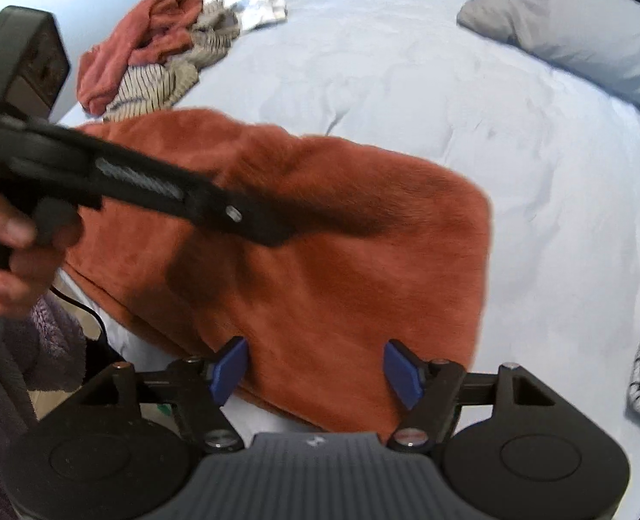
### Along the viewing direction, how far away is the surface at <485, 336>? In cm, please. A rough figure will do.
23cm

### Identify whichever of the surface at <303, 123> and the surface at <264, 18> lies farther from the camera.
the surface at <264, 18>

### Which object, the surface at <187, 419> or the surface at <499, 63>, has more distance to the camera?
the surface at <499, 63>

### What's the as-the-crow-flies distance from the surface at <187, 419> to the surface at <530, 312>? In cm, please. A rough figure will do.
28cm

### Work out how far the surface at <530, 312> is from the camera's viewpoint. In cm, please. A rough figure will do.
23cm

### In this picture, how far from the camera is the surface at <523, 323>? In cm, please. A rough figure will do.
23cm

